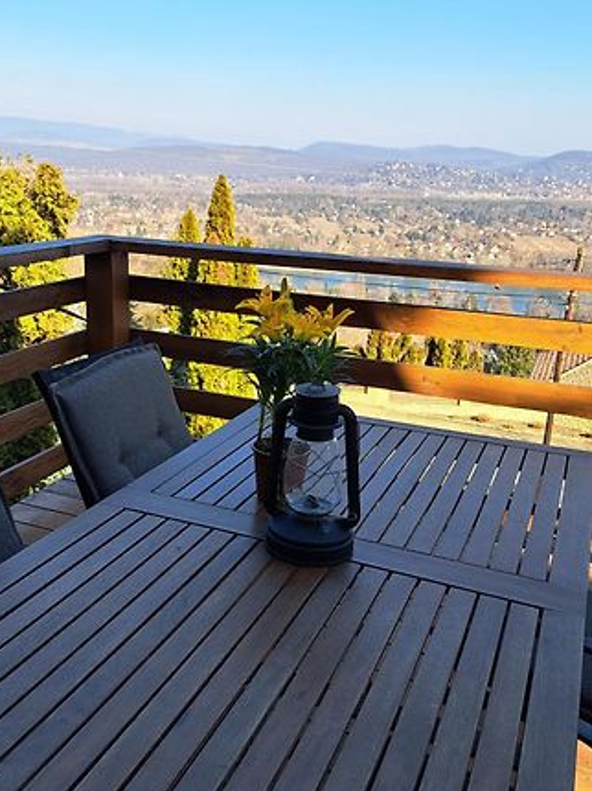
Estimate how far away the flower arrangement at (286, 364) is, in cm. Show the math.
Edges: (262, 288), (262, 436)
True size ≈ 28.7 cm
Size in the image = 436 − 288 = 148 px
Focal length ≈ 780 px
Distance = focal length × true size ÷ size in the image = 780 × 28.7 ÷ 148 = 151.3 cm
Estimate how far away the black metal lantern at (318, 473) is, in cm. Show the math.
Edges: (312, 383), (312, 565)
True size ≈ 33.1 cm
Size in the image = 565 − 383 = 182 px
Distance = focal length × true size ÷ size in the image = 780 × 33.1 ÷ 182 = 141.9 cm
